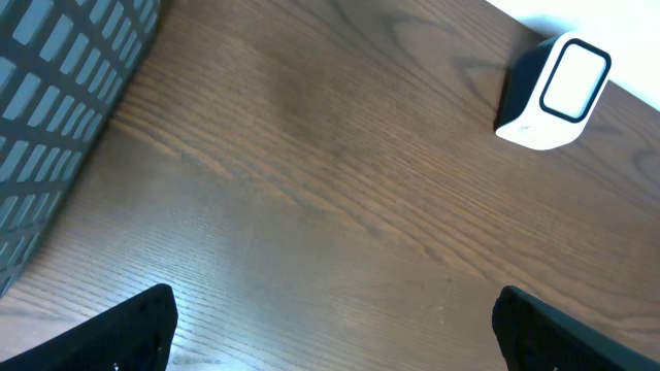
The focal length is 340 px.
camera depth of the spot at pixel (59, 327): 316 mm
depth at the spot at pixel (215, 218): 355 mm
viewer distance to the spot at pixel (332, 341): 385 mm
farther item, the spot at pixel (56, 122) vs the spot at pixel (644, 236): the spot at pixel (644, 236)
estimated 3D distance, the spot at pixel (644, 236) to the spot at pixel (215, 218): 633 mm
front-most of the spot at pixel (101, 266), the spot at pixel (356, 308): the spot at pixel (101, 266)
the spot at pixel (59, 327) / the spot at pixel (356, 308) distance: 299 mm
